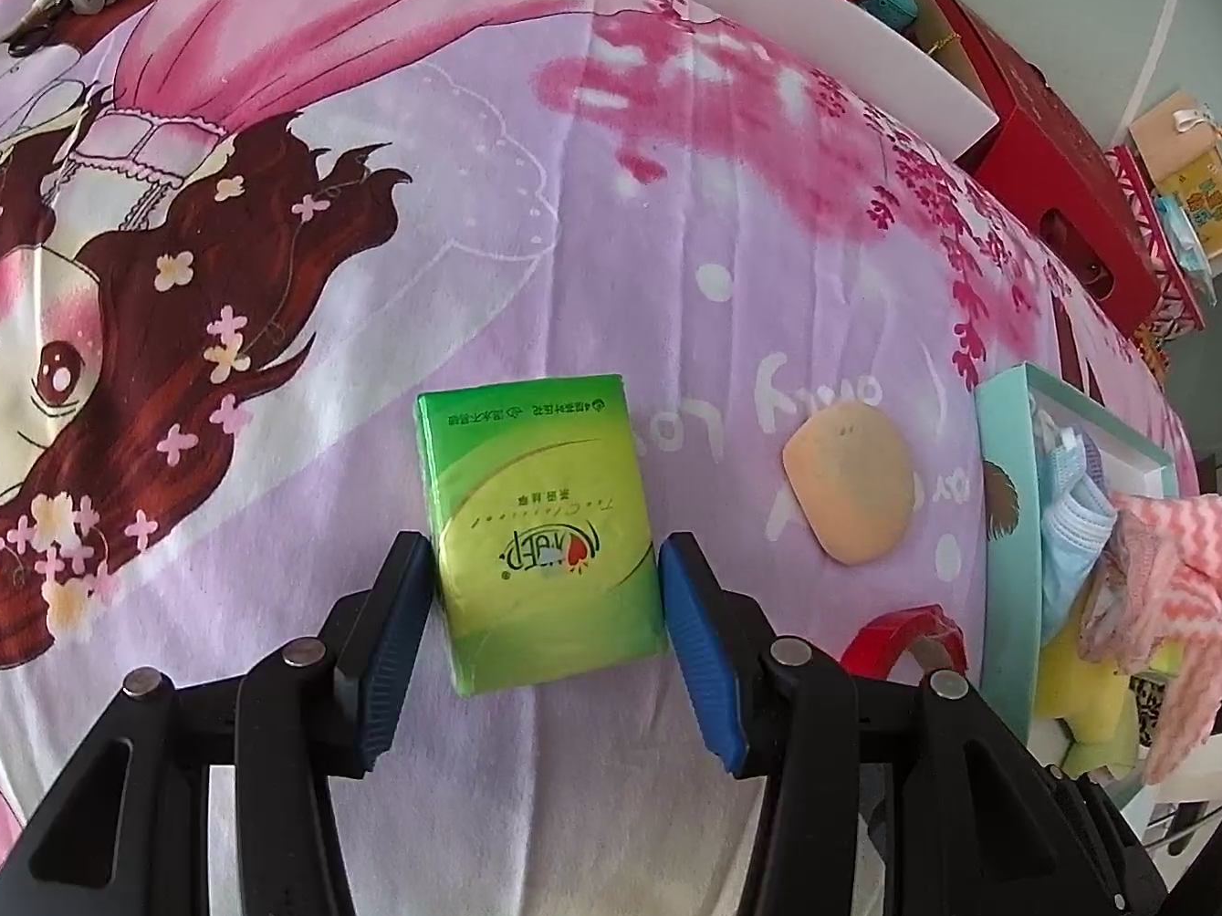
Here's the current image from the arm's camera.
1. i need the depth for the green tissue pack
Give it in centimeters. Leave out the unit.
11.1
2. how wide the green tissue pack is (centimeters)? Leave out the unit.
4.5
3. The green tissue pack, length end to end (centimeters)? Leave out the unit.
6.4
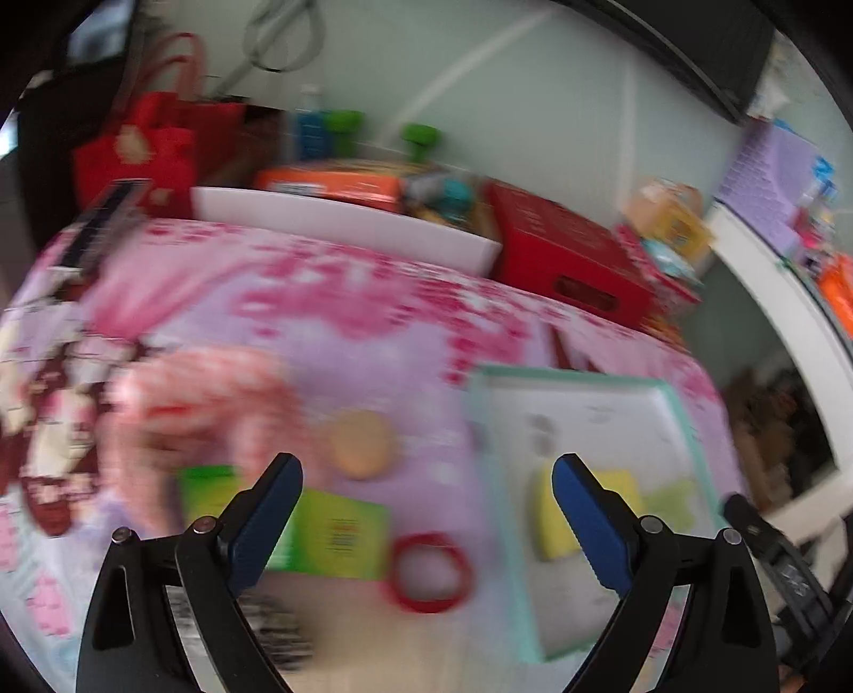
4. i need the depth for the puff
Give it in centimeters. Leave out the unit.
21.2
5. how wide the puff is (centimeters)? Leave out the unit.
5.1
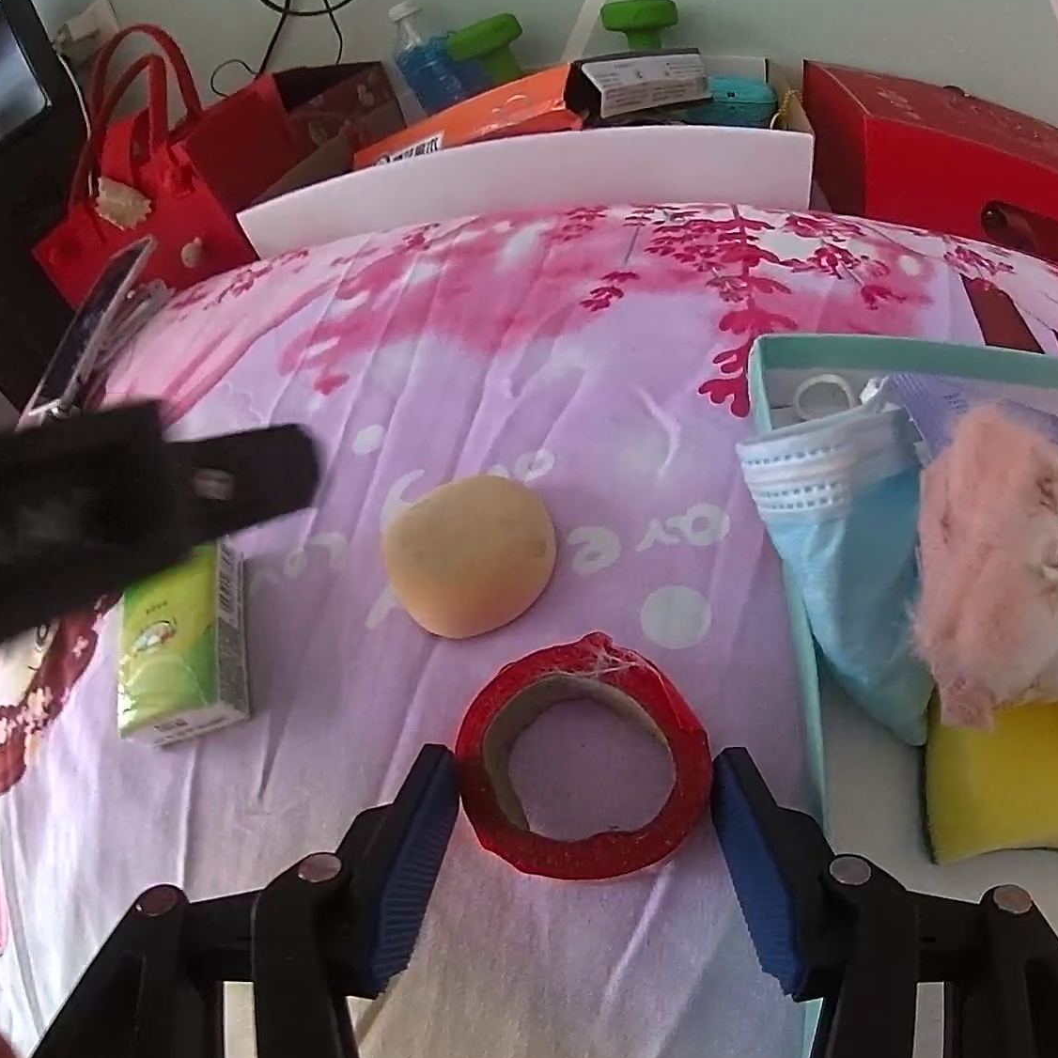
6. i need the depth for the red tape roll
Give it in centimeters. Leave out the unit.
13.8
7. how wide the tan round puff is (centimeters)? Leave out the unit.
4.9
